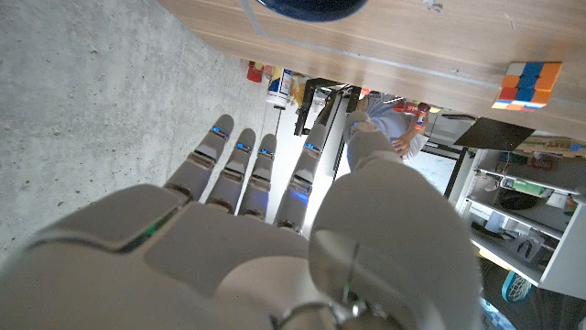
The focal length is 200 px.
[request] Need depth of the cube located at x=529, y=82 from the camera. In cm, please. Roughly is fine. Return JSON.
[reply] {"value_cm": 32}
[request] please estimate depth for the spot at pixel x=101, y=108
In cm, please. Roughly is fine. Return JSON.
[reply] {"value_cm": 39}
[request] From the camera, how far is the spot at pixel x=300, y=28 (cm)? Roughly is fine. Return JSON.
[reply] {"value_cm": 40}
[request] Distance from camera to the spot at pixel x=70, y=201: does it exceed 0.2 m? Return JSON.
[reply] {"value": true}
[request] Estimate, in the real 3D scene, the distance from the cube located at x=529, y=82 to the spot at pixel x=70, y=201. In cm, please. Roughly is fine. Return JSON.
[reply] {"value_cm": 80}
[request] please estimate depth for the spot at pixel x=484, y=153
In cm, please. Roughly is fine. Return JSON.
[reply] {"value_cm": 211}
